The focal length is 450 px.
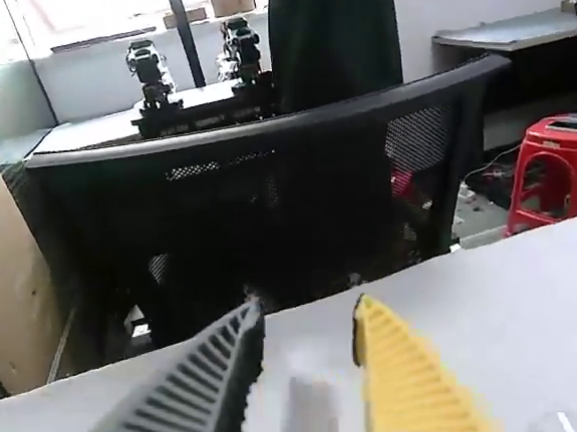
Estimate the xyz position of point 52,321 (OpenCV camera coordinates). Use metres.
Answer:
(-0.673, 0.301, 1.304)

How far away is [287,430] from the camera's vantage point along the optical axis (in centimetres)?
32.7

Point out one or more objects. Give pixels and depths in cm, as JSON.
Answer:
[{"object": "black chair", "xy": [306, 184], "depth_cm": 48.8}]

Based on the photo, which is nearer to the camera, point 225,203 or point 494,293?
point 494,293

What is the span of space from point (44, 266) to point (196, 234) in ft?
3.42

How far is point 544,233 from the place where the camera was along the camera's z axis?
0.47 metres

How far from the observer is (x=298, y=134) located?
0.43 m

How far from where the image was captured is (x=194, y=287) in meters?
0.57

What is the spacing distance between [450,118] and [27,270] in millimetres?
1196

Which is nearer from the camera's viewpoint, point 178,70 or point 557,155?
point 557,155

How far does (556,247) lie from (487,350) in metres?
0.16

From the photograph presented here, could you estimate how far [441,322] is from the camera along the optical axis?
0.39 metres

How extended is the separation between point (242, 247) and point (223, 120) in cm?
68.1

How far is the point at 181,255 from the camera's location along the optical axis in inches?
21.53

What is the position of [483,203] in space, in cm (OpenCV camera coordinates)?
(77.6, -4.8, 180.0)

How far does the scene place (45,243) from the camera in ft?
4.64

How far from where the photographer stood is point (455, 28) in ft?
6.04

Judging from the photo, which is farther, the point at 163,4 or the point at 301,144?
the point at 163,4
